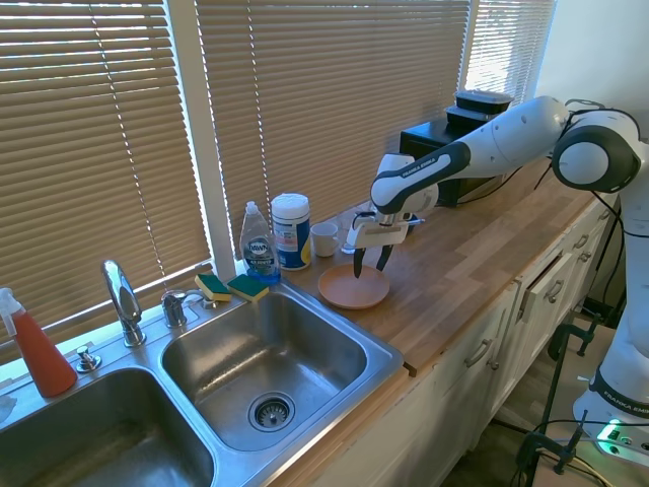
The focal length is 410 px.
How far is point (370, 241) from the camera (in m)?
1.09
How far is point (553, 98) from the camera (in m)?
0.72
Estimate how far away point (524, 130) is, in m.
0.73
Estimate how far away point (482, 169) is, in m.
0.81
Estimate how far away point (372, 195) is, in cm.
94.6
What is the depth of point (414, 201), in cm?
94.0
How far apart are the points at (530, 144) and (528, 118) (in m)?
0.05
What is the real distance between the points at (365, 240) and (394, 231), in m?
0.11
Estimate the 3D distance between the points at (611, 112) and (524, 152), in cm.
14.6
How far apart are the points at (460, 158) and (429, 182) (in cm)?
7.9
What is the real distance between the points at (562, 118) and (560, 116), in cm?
0.5
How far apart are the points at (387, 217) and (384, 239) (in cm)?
8.5
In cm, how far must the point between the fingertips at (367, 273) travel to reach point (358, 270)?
5.6
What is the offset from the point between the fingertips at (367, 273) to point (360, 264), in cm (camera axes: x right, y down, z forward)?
-2.5, -2.9, -5.4
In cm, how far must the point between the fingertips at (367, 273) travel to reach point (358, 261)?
7.4
